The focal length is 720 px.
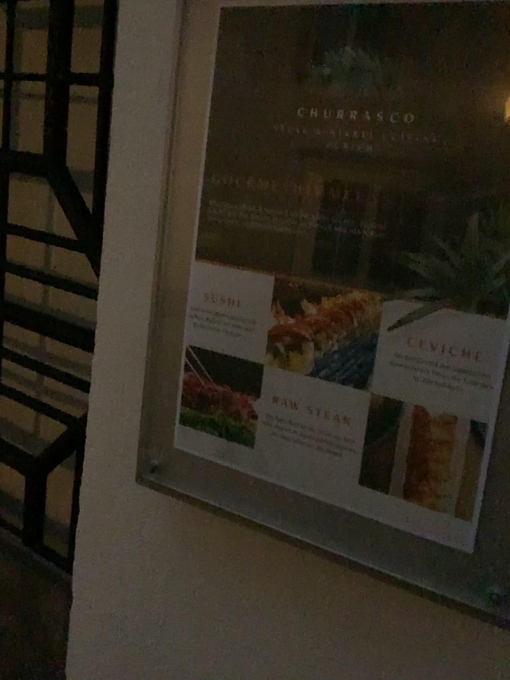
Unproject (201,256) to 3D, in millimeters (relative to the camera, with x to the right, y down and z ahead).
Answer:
(-50, -78, 674)

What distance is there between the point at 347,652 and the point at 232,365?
0.30 m

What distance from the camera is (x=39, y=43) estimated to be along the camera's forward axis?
1545 millimetres

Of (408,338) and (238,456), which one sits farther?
(238,456)

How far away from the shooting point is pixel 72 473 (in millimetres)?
1647

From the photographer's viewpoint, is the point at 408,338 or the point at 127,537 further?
the point at 127,537

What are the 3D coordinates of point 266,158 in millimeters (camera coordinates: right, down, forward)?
(10, -160, 627)

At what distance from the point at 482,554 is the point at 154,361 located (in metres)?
0.36

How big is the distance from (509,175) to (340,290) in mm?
163

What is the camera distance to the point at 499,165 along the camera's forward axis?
20.6 inches

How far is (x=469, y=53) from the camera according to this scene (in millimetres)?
525

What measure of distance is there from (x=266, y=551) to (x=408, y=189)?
394 mm

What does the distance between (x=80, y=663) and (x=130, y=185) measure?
57cm

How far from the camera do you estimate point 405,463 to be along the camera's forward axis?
0.60m

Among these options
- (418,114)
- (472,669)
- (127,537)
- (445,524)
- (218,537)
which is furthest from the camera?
(127,537)

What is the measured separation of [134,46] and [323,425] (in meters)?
0.44

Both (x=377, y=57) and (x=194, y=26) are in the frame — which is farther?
(x=194, y=26)

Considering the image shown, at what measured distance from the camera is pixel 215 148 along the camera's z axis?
653 mm

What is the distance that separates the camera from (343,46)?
57cm

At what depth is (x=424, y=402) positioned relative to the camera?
0.58 m

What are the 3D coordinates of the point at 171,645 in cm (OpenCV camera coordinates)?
(-9, 34, 82)

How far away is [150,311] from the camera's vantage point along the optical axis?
75 cm

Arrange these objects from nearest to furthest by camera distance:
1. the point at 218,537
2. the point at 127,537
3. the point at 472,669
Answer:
the point at 472,669 < the point at 218,537 < the point at 127,537
